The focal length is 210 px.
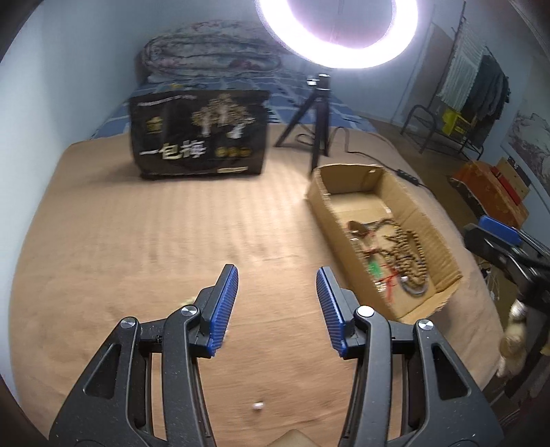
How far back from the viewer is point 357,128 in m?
0.66

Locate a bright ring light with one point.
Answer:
(337,34)

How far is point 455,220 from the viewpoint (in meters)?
1.00

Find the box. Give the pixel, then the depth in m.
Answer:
(378, 193), 0.386 m

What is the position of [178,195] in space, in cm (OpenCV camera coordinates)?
(-15.8, -3.5, 31.8)

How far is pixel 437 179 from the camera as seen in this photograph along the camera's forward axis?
1278 millimetres

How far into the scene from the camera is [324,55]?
0.26 metres

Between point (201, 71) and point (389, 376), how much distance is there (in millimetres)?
1145

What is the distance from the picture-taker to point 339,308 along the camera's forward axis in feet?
0.26

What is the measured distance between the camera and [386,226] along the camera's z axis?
343mm

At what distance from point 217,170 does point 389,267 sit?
0.32m

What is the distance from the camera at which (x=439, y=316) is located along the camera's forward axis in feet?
0.79

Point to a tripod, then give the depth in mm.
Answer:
[322,110], 340 mm

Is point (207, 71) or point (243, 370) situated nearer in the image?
point (243, 370)

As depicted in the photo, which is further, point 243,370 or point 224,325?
point 243,370

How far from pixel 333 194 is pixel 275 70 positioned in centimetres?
92.3

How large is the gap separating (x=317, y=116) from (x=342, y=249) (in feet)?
0.78

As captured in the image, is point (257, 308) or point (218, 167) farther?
point (218, 167)

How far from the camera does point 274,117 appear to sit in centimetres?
59.4

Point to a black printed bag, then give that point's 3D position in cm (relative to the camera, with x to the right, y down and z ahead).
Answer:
(199, 138), at (-12.3, -12.8, 31.2)

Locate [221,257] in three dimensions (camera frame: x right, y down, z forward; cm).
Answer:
(-6.9, 5.1, 26.3)
